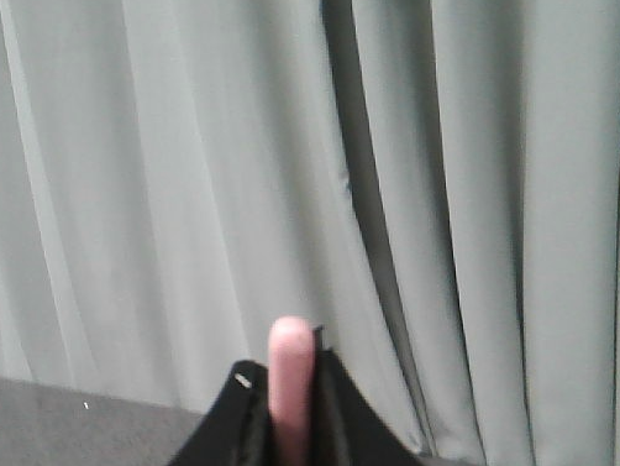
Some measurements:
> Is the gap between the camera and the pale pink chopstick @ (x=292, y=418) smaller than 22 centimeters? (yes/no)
yes
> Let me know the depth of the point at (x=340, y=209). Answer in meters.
Close to 0.618 meters.
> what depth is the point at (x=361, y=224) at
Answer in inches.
24.8 inches, roughly.
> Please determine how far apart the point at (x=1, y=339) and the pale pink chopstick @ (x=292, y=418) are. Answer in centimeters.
Somewhere around 98.7 centimeters.
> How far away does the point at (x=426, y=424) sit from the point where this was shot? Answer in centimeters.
Approximately 67.6 centimeters.
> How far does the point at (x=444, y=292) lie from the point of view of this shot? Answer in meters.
I'd say 0.621 meters.
